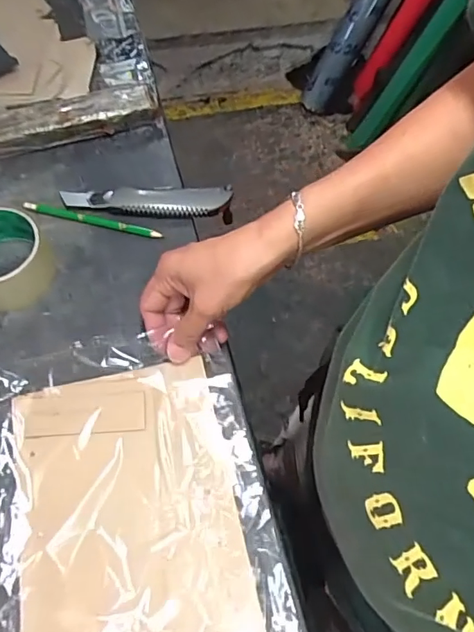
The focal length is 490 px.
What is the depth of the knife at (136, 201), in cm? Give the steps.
Opposite edges: (62, 201), (230, 201)
True size across the view ≈ 17.9 cm
Size in the image = 230 - 62 = 168 px
Distance = focal length × true size / size in the image = 490 × 17.9 / 168 = 52.2 cm
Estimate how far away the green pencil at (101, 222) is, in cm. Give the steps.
Opposite edges: (22, 204), (162, 235)
True size across the view ≈ 15.0 cm
Size in the image = √((162 - 22)² + (235 - 204)²) = 143 px
Distance = focal length × true size / size in the image = 490 × 15.0 / 143 = 51.4 cm
